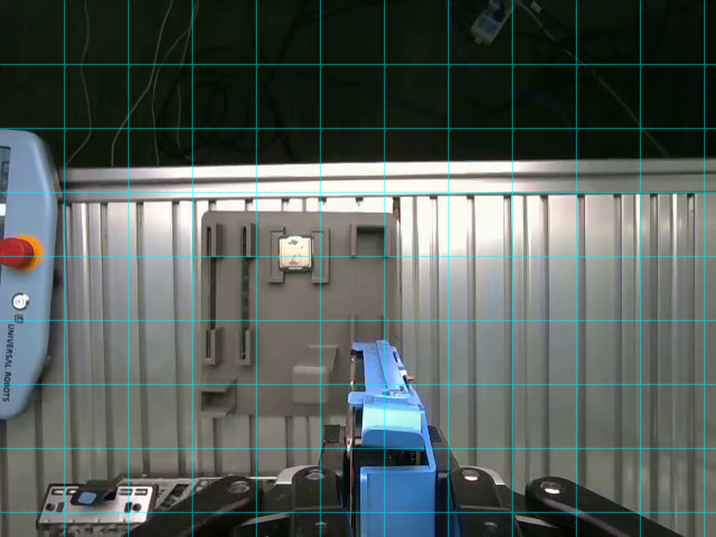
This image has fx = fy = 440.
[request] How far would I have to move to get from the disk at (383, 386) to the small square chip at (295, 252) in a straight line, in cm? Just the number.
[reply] 31.0
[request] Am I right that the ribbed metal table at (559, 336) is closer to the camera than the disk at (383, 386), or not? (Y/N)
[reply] N
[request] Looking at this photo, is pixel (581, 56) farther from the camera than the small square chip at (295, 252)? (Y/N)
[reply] Y
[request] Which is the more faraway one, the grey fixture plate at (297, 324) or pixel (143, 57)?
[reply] pixel (143, 57)
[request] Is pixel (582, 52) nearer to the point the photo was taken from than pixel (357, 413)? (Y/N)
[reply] N
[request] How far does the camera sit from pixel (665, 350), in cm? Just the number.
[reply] 47.7
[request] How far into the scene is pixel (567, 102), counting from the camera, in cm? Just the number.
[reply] 129.6
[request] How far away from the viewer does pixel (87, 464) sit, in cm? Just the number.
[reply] 48.5
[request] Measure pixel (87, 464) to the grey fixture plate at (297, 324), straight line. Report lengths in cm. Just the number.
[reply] 28.3
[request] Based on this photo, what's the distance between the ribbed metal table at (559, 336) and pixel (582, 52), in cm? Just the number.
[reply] 117.3
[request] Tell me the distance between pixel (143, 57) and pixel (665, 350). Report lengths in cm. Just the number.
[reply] 149.6
